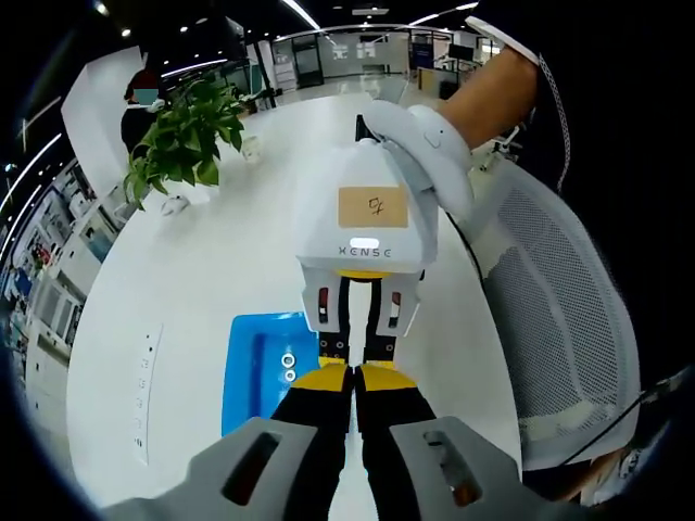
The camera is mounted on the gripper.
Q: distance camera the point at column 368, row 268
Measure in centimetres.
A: 8.5
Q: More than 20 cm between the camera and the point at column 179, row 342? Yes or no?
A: yes
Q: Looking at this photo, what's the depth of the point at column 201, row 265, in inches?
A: 15.9
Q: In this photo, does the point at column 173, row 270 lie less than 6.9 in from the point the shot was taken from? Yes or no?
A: no
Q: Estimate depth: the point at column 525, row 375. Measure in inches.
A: 9.0
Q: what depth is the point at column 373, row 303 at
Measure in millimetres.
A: 164
